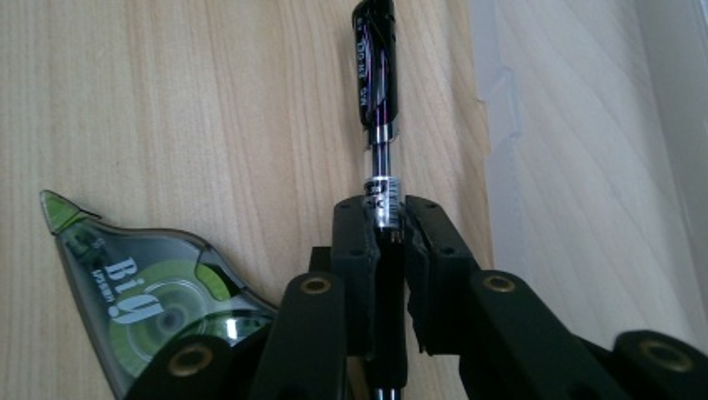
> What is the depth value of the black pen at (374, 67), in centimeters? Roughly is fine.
around 9 cm
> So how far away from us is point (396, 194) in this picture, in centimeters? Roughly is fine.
around 9 cm
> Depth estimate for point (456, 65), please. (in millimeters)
around 131 mm
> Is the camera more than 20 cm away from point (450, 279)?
nope
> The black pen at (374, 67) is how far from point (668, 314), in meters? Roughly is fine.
around 0.12 m
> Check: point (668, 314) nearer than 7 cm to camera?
nope
